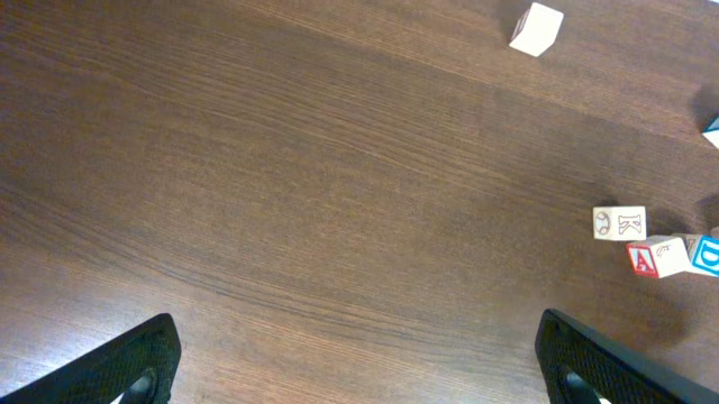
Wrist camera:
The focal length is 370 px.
Pixel [80, 75] appears at a camera distance of three hundred forty-three millimetres.
Pixel [247, 16] is at a depth of three hundred fifty-one millimetres.
Looking through the camera, pixel [136, 47] is about three hundred forty-six millimetres away.
The distance between the lens and pixel [103, 240] is three hundred thirty-seven millimetres.
Measured from the camera, pixel [174, 273] is three hundred thirty-eight millimetres away.
The camera sees pixel [476, 288] at a depth of three hundred forty-seven millimetres.
